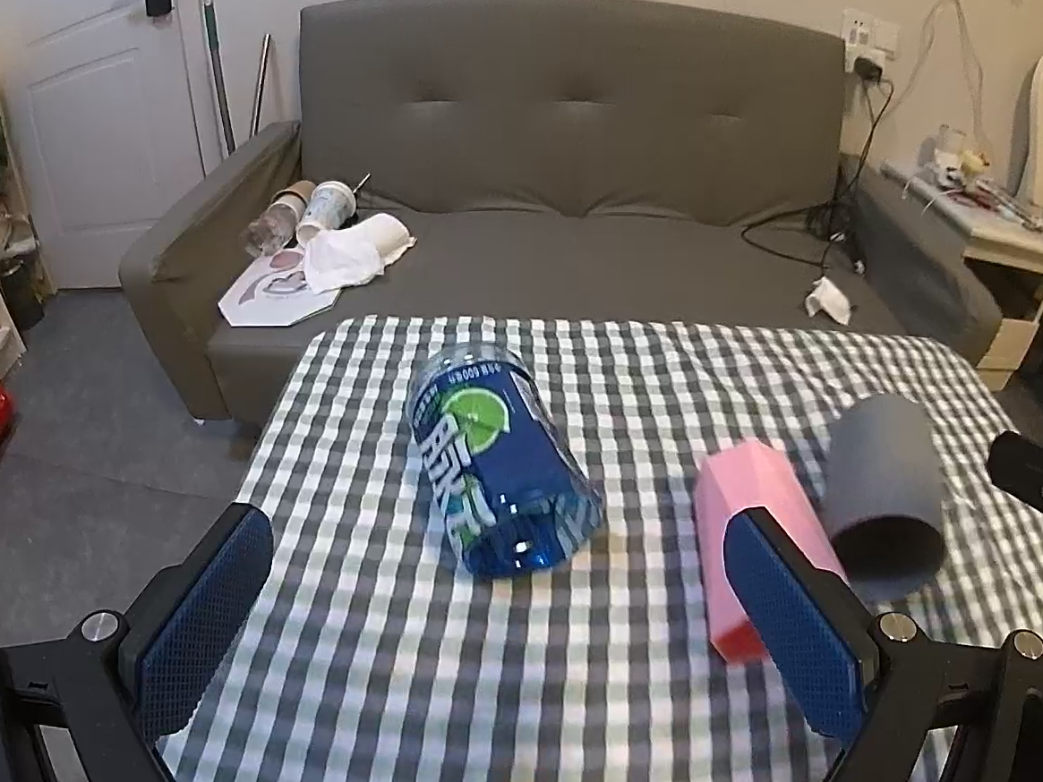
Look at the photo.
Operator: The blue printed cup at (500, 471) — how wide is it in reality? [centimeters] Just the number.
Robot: 6.6
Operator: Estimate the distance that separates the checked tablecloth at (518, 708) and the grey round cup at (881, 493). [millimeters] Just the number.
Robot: 190
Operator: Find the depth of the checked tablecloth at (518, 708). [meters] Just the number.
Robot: 0.198
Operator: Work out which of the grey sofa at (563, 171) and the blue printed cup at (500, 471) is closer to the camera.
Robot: blue printed cup
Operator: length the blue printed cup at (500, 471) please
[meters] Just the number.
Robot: 0.123
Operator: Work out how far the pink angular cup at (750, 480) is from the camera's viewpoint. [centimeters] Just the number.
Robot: 23.2
